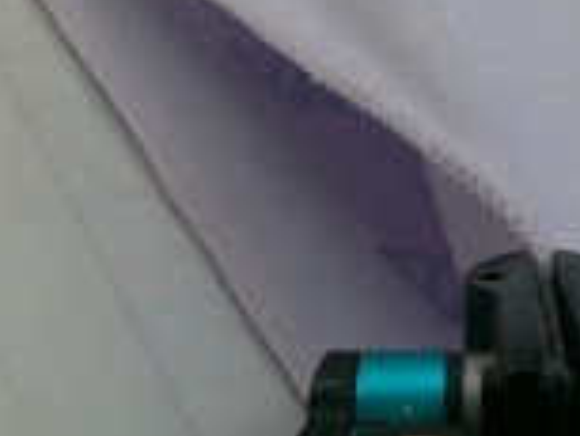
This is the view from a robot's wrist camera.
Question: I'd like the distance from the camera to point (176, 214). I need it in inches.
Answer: Its depth is about 6.2 inches.

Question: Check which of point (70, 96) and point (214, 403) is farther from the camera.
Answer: The farther one is point (70, 96).

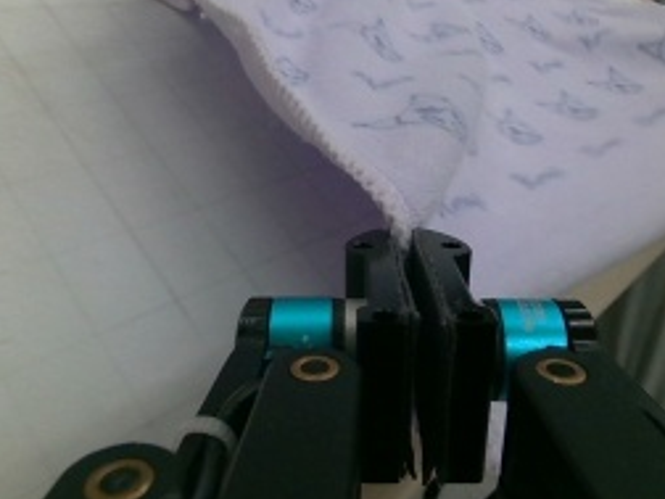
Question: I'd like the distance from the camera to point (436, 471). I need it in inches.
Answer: Its depth is about 3.3 inches.

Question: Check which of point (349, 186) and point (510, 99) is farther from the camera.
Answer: The farther one is point (510, 99).

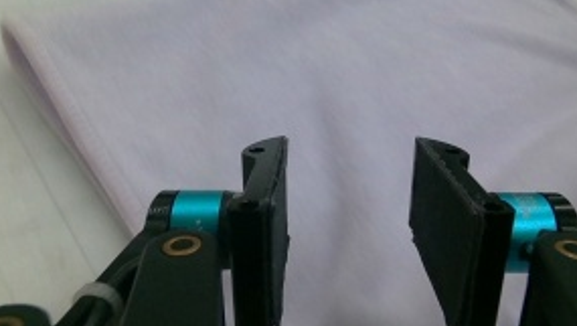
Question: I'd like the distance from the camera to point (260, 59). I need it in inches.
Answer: Its depth is about 8.2 inches.

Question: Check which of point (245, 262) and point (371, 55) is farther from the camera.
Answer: The farther one is point (371, 55).

